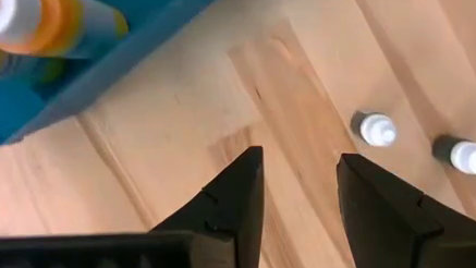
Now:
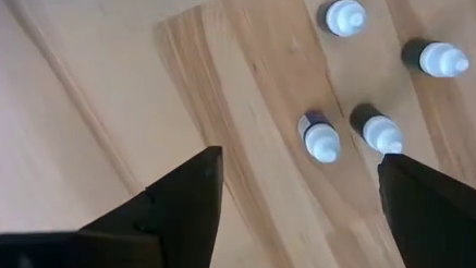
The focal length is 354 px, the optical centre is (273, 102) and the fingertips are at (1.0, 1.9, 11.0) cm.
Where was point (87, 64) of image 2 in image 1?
[153, 182]
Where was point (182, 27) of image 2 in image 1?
[234, 145]
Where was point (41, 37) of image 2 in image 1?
[115, 162]
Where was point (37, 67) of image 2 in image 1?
[109, 185]
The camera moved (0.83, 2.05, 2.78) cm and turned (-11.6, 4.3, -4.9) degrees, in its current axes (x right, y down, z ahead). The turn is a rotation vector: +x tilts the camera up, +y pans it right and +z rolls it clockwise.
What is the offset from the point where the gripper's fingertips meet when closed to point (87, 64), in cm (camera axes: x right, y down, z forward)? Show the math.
In image 1: (153, 182)
Lens distortion: small
With the camera's turn undone = (153, 182) rotated by (11.6, -4.3, 4.9) degrees = (122, 99)
Disparity in x = 122 − 87 = 35 px
Pixels from centre = 122 − 273 = -151 px
Depth = (focal length × move right − pixels from centre × move ahead) / disparity = (354 × 0.83 − (-151) × 2.78) / 35 = (293.82 − (-419.78)) / 35 = 713.6 / 35 = 20.4 cm
Right of the camera = (x − centre x) × depth / focal length = (87 − 273) × 20.4 / 354 = -10.7 cm
Down from the camera = (y − centre y) × depth / focal length = (64 − 102) × 20.4 / 354 = -2.2 cm
Offset = (right, down, depth) − fingertips = (-10.7, -2.2, 20.4) − (1.0, 1.9, 11.0) = (-11.7, -4.1, 9.4) cm
Between the fingers? no
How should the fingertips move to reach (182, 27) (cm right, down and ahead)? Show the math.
In image 1: (234, 145)
Lens distortion: small
With the camera's turn undone = (234, 145) rotated by (11.6, -4.3, 4.9) degrees = (206, 69)
Disparity in y = 69 − 27 = 42 px
Pixels from centre = 69 − 102 = -33 px
Depth = (focal length × move down − pixels from centre × move ahead) / disparity = (354 × 2.05 − (-33) × 2.78) / 42 = (725.7 − (-91.74)) / 42 = 817.44 / 42 = 19.5 cm
Right of the camera = (x − centre x) × depth / focal length = (182 − 273) × 19.5 / 354 = -5.0 cm
Down from the camera = (y − centre y) × depth / focal length = (27 − 102) × 19.5 / 354 = -4.1 cm
Offset = (right, down, depth) − fingertips = (-5.0, -4.1, 19.5) − (1.0, 1.9, 11.0) = (-6.0, -6.0, 8.5) cm
Between the fingers? no
